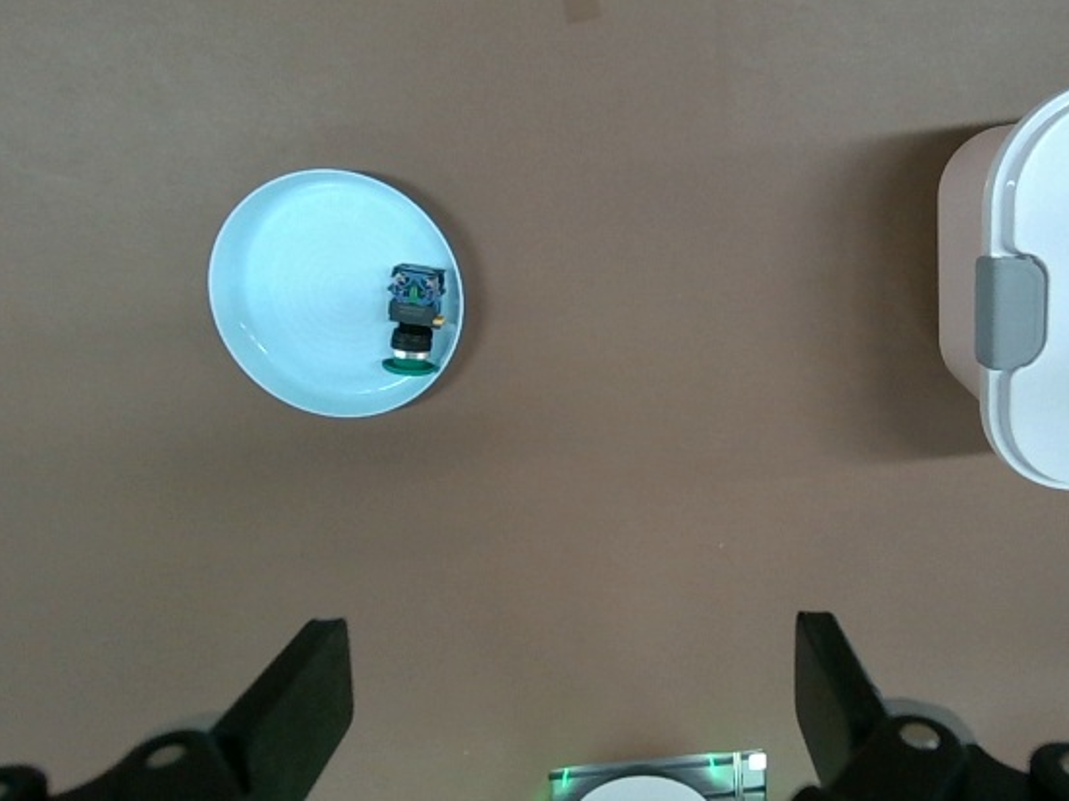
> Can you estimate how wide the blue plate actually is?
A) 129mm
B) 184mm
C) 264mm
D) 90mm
B) 184mm
